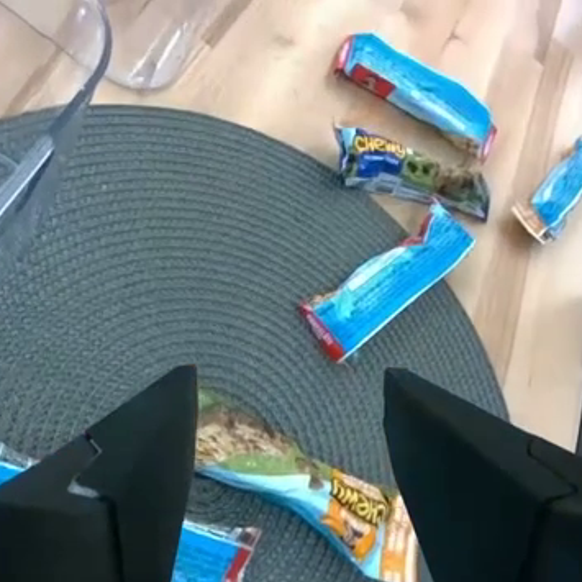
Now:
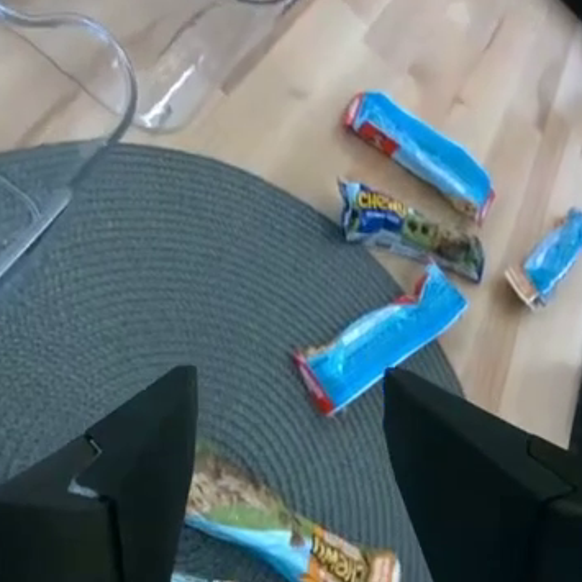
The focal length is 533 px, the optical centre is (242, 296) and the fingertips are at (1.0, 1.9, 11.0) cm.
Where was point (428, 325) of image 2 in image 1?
[435, 265]
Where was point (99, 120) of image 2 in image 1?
[77, 78]
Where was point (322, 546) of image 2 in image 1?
[341, 488]
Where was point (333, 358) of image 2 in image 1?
[340, 304]
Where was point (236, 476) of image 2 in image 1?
[251, 425]
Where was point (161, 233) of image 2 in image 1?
[156, 193]
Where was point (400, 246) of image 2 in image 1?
[402, 189]
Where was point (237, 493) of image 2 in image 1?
[252, 442]
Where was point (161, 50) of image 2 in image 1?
[142, 5]
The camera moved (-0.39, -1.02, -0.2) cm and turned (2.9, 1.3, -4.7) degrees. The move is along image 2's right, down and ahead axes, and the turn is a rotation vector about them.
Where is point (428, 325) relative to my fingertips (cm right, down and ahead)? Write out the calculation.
In image 1: (435, 265)
Lens distortion: small
Without the rotation = (435, 265) rotated by (-2.9, -1.3, 4.7) degrees = (422, 307)
Shift in y = 307 - 325 = -18 px
Pixels from centre = 307 - 296 = 11 px
Depth = (focal length · move down - pixels from centre · move ahead) / shift = (533 · (-1.02) - 11 · (-0.2)) / (-18) = (-543.66 - (-2.2)) / (-18) = -541.46 / (-18) = 30.1 cm
Right of the camera = (x - centre x) · depth / focal length = (428 - 242) · 30.1 / 533 = 10.5 cm
Down from the camera = (y - centre y) · depth / focal length = (325 - 296) · 30.1 / 533 = 1.6 cm
From the fingertips = (right, down, depth) - fingertips = (10.5, 1.6, 30.1) - (1.0, 1.9, 11.0) = (9.5, -0.3, 19.1) cm
Between the fingers? no
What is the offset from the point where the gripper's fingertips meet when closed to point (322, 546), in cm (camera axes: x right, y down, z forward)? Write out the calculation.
In image 1: (341, 488)
Lens distortion: small
Without the rotation = (341, 488) rotated by (-2.9, -1.3, 4.7) degrees = (313, 525)
Shift in y = 525 - 546 = -21 px
Pixels from centre = 525 - 296 = 229 px
Depth = (focal length · move down - pixels from centre · move ahead) / shift = (533 · (-1.02) - 229 · (-0.2)) / (-21) = (-543.66 - (-45.8)) / (-21) = -497.86 / (-21) = 23.7 cm
Right of the camera = (x - centre x) · depth / focal length = (322 - 242) · 23.7 / 533 = 3.6 cm
Down from the camera = (y - centre y) · depth / focal length = (546 - 296) · 23.7 / 533 = 11.1 cm
From the fingertips = (right, down, depth) - fingertips = (3.6, 11.1, 23.7) - (1.0, 1.9, 11.0) = (2.6, 9.2, 12.7) cm
Between the fingers? no
